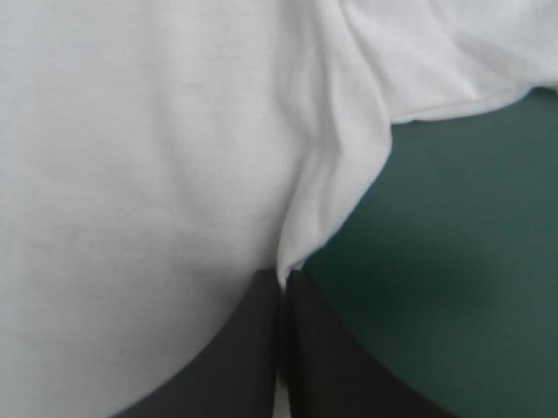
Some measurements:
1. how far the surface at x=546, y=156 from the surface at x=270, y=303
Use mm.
84
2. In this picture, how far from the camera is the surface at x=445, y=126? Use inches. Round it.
5
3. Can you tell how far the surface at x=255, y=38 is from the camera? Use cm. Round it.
12
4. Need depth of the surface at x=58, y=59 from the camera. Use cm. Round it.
12
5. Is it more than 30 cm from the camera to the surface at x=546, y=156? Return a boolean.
false
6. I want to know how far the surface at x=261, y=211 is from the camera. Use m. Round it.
0.12
